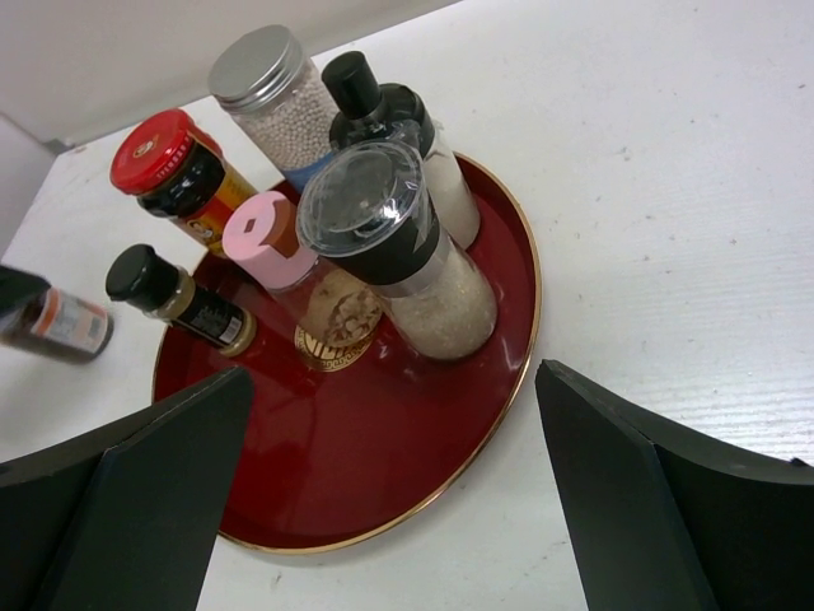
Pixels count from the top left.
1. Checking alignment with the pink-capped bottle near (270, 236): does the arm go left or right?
left
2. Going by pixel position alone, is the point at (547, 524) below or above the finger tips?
Below.
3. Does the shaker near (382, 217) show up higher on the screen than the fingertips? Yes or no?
Yes.
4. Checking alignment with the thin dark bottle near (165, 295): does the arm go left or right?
left
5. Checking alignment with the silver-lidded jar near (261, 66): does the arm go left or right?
left
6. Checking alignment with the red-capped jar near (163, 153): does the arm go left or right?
left
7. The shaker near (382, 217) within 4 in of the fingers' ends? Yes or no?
Yes.
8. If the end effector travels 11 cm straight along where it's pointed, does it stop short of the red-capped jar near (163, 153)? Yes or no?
Yes.
